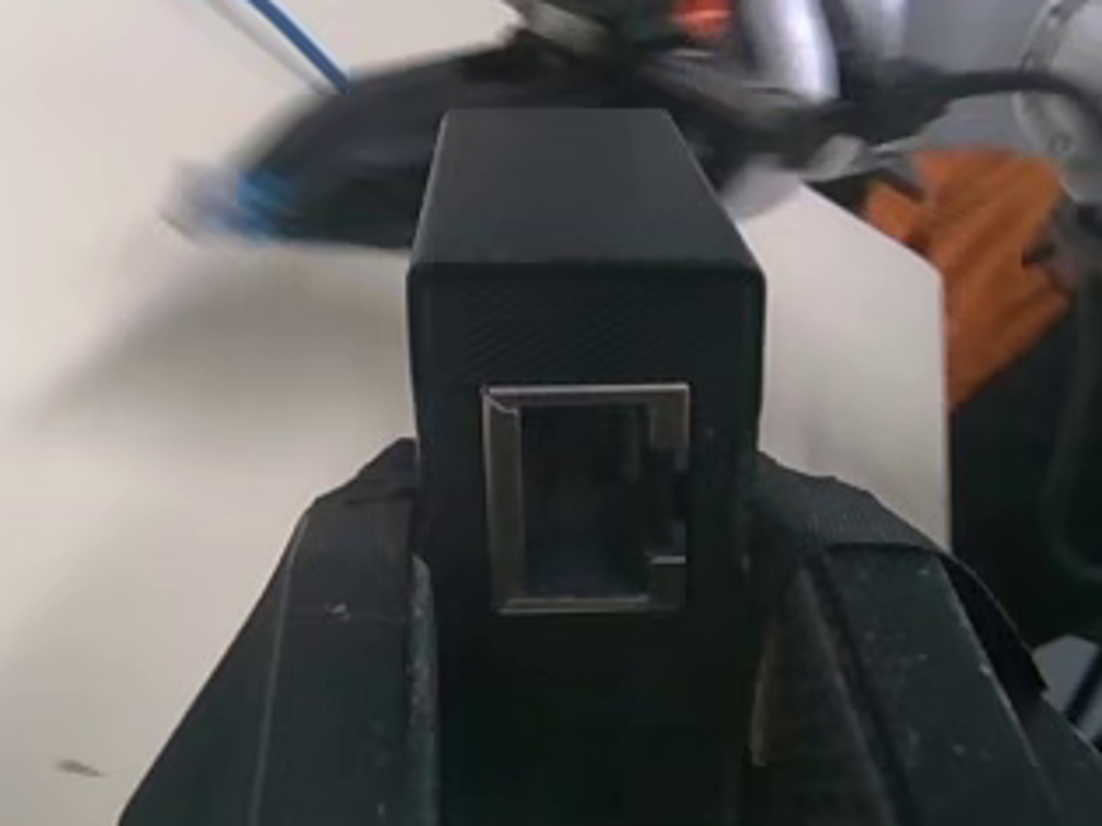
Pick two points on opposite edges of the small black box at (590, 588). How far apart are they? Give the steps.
Actual size ≈ 1.8 cm
Endpoints: (432, 588), (746, 588)
Size in the image = 746 − 432 = 314 px
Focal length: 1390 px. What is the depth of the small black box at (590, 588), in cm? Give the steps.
Distance from the camera = focal length × actual size / size in the image = 1390 × 1.8 / 314 = 8.0 cm
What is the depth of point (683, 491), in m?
0.08
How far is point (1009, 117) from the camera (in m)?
0.34
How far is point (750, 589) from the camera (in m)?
0.08
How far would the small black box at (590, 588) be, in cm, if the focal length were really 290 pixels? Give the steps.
Distance from the camera = focal length × actual size / size in the image = 290 × 1.8 / 314 = 1.7 cm
